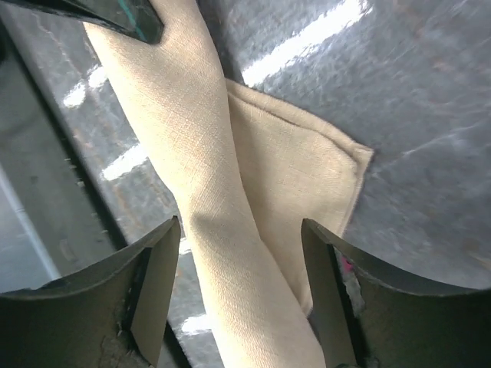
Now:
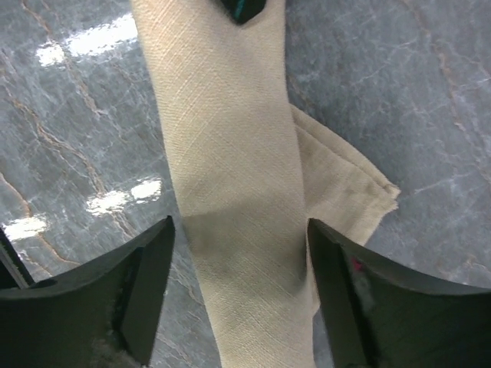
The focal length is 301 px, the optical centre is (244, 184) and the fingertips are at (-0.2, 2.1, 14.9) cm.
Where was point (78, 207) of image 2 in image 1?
[138, 188]
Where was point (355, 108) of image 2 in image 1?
[309, 77]
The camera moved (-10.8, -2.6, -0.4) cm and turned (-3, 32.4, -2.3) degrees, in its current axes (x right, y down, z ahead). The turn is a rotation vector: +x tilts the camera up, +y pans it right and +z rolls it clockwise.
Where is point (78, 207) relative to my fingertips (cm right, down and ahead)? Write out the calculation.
In image 1: (138, 188)
Lens distortion: small
Corrected for the turn = (138, 188) rotated by (3, -32.4, 2.3) degrees = (-139, 158)
Disparity in x = -139 - 78 = -217 px
Pixels from centre = -139 - 244 = -383 px
Depth = (focal length * move right - pixels from centre * move ahead) / disparity = (301 * (-10.8) - (-383) * (-0.4)) / (-217) = (-3250.8 - 153.2) / (-217) = -3404 / (-217) = 15.7 cm
Right of the camera = (x - centre x) * depth / focal length = (78 - 244) * 15.7 / 301 = -8.7 cm
Down from the camera = (y - centre y) * depth / focal length = (207 - 184) * 15.7 / 301 = 1.2 cm
Offset = (right, down, depth) - fingertips = (-8.7, 1.2, 15.7) - (-0.2, 2.1, 14.9) = (-8.5, -0.9, 0.8) cm
Between the fingers? no
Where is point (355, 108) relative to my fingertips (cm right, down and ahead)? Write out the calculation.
In image 1: (309, 77)
Lens distortion: small
Corrected for the turn = (309, 77) rotated by (3, -32.4, 2.3) degrees = (138, 53)
Disparity in x = 138 - 355 = -217 px
Pixels from centre = 138 - 244 = -106 px
Depth = (focal length * move right - pixels from centre * move ahead) / disparity = (301 * (-10.8) - (-106) * (-0.4)) / (-217) = (-3250.8 - 42.4) / (-217) = -3293.2 / (-217) = 15.2 cm
Right of the camera = (x - centre x) * depth / focal length = (355 - 244) * 15.2 / 301 = 5.6 cm
Down from the camera = (y - centre y) * depth / focal length = (108 - 184) * 15.2 / 301 = -3.8 cm
Offset = (right, down, depth) - fingertips = (5.6, -3.8, 15.2) - (-0.2, 2.1, 14.9) = (5.8, -5.9, 0.3) cm
Between the fingers? no
